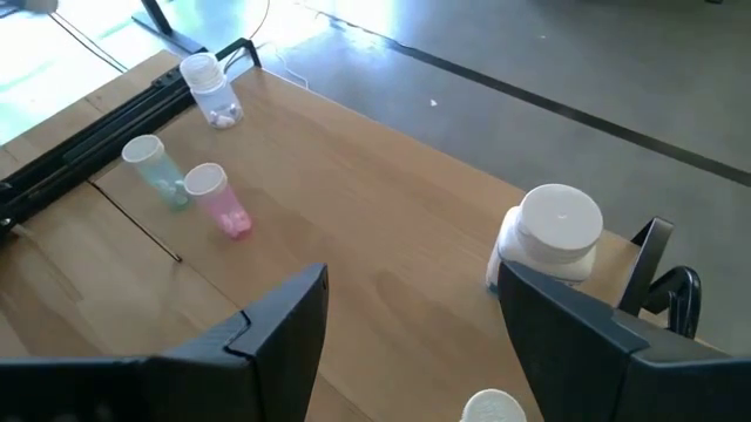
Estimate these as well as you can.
Is the small white bottle at (209, 87) beyond where the jaws end up after a 50 cm advance along their pointing direction?
a. Yes
b. No
b
How far do the fingertips need to slide left or right to match up with the large white bottle at (552, 236)?
a. right by 7 cm
b. left by 7 cm
a
left/right + up/down from the tool axis to the small white bottle at (209, 87)
a. left by 16 cm and up by 4 cm
b. right by 16 cm and down by 4 cm
c. right by 16 cm and up by 4 cm
d. left by 16 cm and down by 4 cm
a
If the hand keeps moving straight where it points, how far until the fingertips are level with the large white bottle at (552, 236)?
a. 10 cm
b. 23 cm
c. 15 cm
d. 7 cm
d
